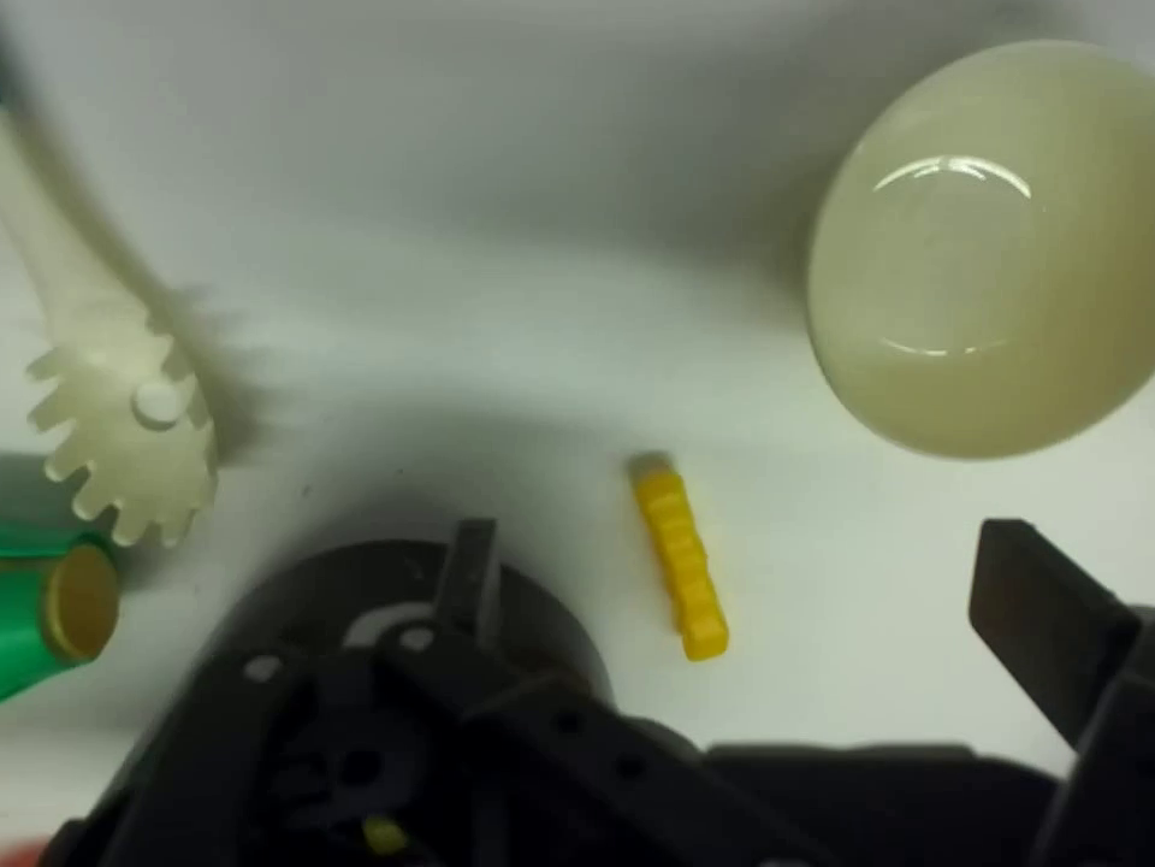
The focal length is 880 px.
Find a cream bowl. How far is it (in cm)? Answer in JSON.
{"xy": [1017, 252], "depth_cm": 19.8}
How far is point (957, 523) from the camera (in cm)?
23.6
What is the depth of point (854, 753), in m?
0.10
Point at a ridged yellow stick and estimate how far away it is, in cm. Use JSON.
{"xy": [682, 562], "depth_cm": 22.4}
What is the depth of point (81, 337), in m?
0.20
